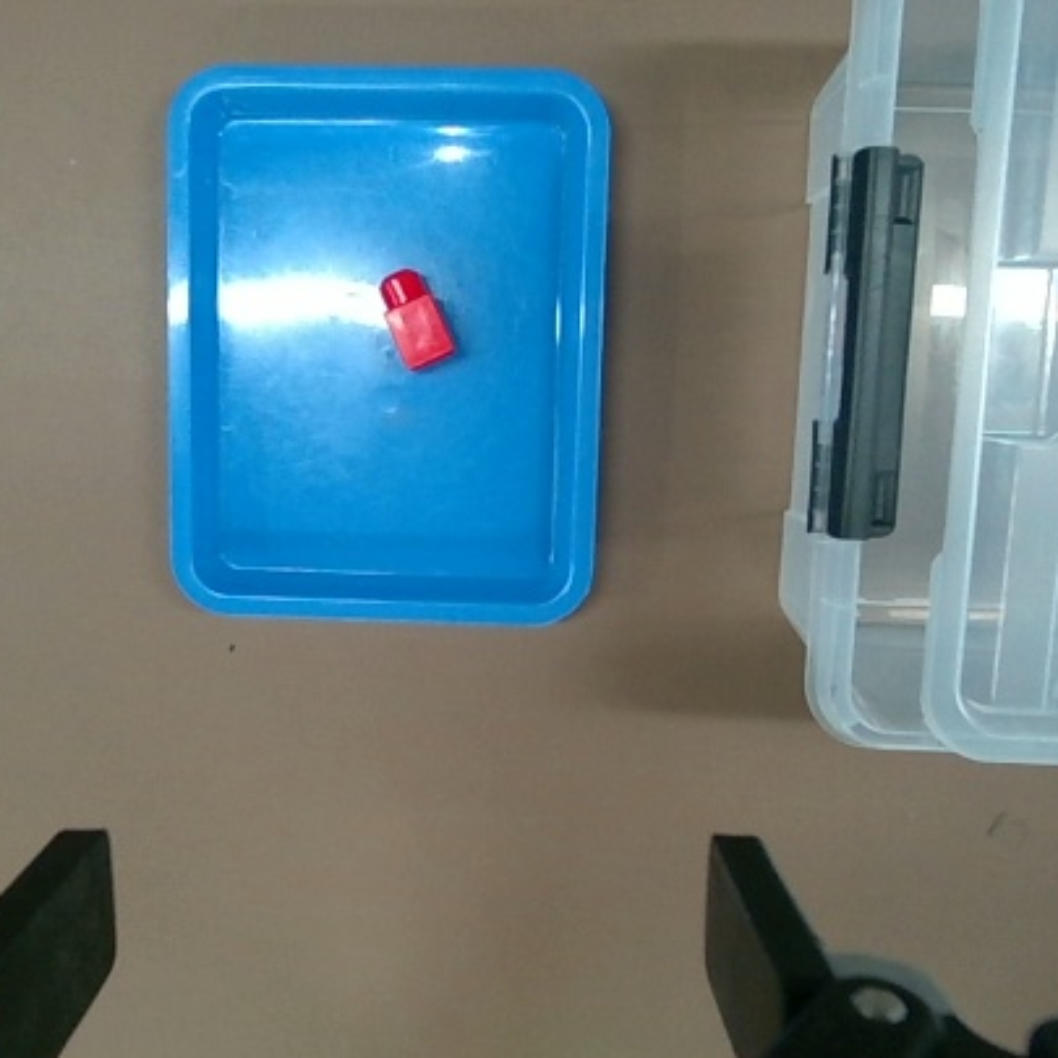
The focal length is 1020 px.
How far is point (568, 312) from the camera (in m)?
0.62
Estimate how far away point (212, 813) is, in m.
0.68
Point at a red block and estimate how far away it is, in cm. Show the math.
Pixel: (419, 320)
Edges: (397, 273), (433, 363)
Apparent span = √((433 − 397)² + (363 − 273)²) = 97 px
True span ≈ 5.8 cm
Distance from the camera = focal length × true span / apparent span = 1020 × 5.8 / 97 = 61.0 cm
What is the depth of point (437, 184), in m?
0.63
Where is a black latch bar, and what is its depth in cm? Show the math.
Pixel: (863, 346)
Edges: (859, 540), (888, 147)
Apparent span = √((888 − 859)² + (540 − 147)²) = 394 px
True span ≈ 17.7 cm
Distance from the camera = focal length × true span / apparent span = 1020 × 17.7 / 394 = 45.8 cm
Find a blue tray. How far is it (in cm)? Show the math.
Pixel: (218, 398)
Edges: (390, 71), (390, 620)
Apparent span = 620 − 71 = 549 px
True span ≈ 32.8 cm
Distance from the camera = focal length × true span / apparent span = 1020 × 32.8 / 549 = 60.9 cm
